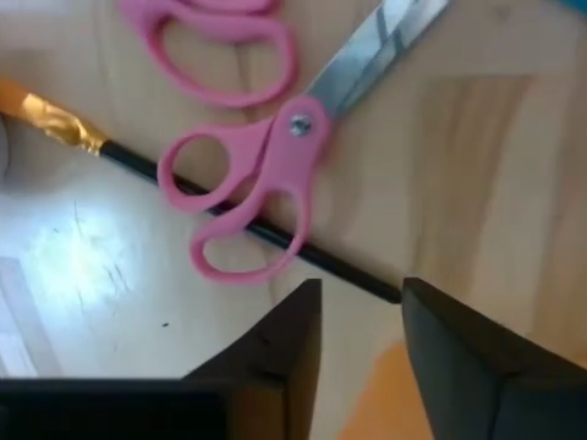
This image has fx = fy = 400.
camera to the brush seen at 177,190 distance pls
Give it in cm.
15.2 cm
hey which is further back, the spot at pixel 54,340 or the spot at pixel 242,125
the spot at pixel 54,340
Which is closer to the camera if you compare the spot at pixel 91,263 and the spot at pixel 443,150?
the spot at pixel 443,150
Report the depth value at the spot at pixel 508,175. Give it in cm.
11.8 cm
